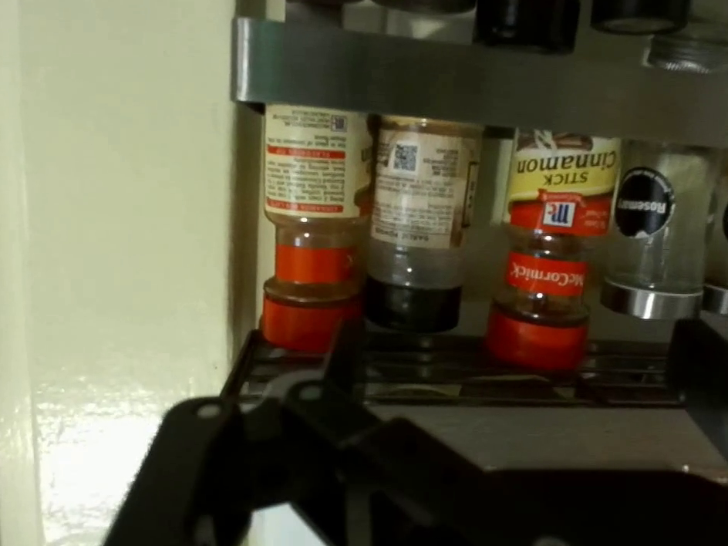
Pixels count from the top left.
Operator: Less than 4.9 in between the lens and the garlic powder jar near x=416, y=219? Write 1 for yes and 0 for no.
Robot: 0
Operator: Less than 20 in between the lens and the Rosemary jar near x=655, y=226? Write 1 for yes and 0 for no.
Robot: 1
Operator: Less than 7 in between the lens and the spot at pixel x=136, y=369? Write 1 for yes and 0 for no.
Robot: 0
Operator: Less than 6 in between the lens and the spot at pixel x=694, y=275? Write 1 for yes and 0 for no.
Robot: 0
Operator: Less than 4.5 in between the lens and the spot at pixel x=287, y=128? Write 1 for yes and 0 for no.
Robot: 0
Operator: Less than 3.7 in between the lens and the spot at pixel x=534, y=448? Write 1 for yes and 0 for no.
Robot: 0
